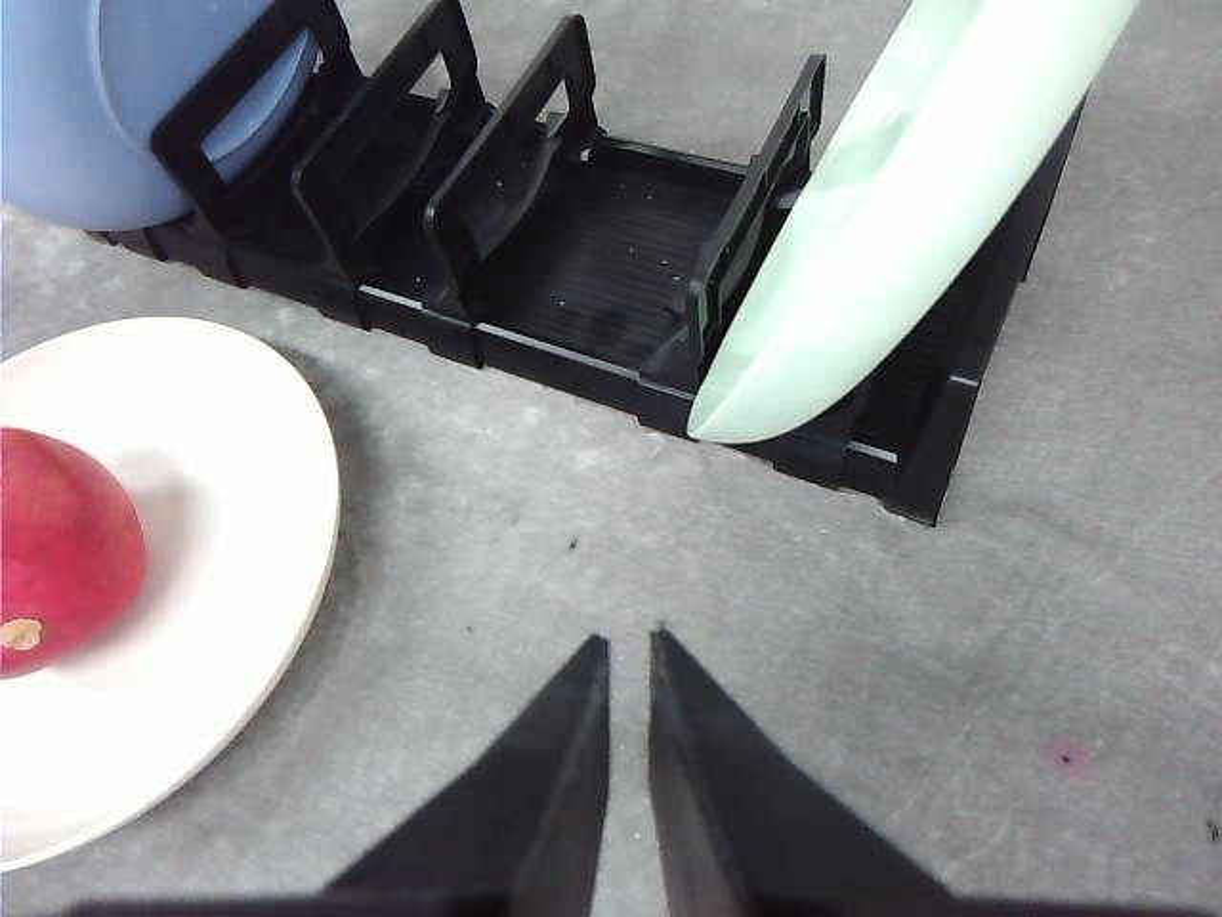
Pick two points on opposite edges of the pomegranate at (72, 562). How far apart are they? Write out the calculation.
Physical size ≈ 6.4 cm
Opposite edges: (72, 447), (72, 648)
Size in the image = 648 - 447 = 201 px
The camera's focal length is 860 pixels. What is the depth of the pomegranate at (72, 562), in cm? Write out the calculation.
Depth = focal length × physical size / size in the image = 860 × 6.4 / 201 = 27.4 cm
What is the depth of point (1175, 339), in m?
0.296
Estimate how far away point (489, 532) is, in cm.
30.2
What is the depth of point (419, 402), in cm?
33.5
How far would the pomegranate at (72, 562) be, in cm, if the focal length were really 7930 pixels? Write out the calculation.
Depth = focal length × physical size / size in the image = 7930 × 6.4 / 201 = 252.5 cm
